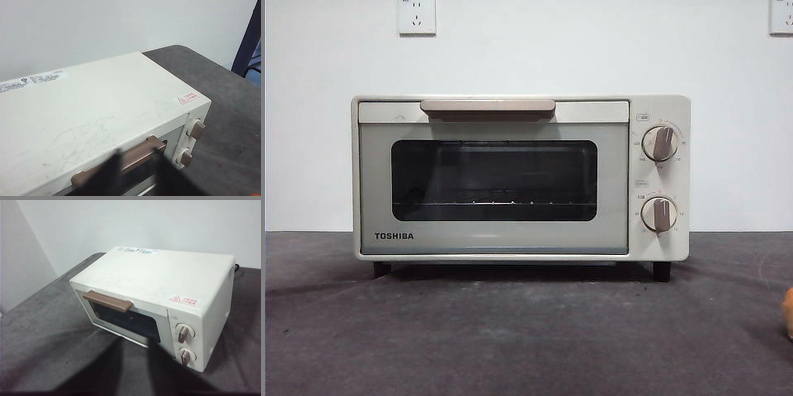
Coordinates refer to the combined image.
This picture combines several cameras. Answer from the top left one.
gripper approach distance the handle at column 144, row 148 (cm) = 20.9
